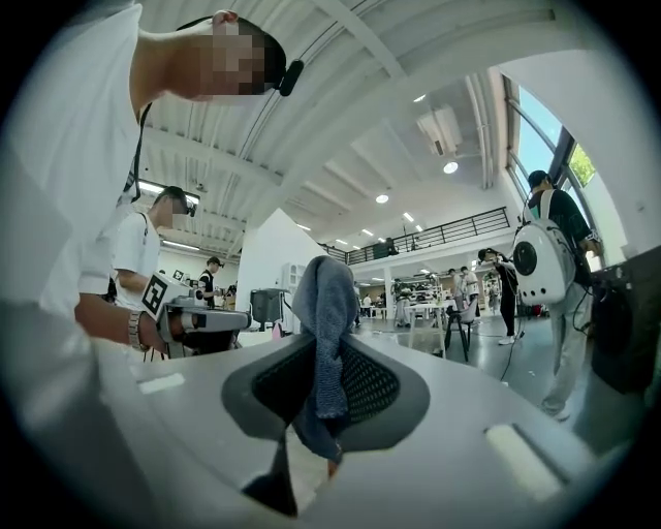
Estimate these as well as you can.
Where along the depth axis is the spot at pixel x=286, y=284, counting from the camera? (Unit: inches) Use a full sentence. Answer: Measured from the camera, the spot at pixel x=286, y=284 is 163.6 inches away.
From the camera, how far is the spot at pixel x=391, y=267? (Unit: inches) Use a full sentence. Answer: Looking through the camera, the spot at pixel x=391, y=267 is about 269.9 inches away.
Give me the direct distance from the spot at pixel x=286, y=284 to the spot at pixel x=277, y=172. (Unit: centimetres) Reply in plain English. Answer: Straight-line distance, the spot at pixel x=286, y=284 to the spot at pixel x=277, y=172: 292.4 centimetres.
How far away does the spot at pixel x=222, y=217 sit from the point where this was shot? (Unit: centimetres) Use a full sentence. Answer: From the viewpoint of this photo, the spot at pixel x=222, y=217 is 315.3 centimetres away.
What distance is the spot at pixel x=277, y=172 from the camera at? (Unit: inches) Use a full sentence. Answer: Looking through the camera, the spot at pixel x=277, y=172 is about 80.1 inches away.
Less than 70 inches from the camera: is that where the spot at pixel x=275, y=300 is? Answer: No
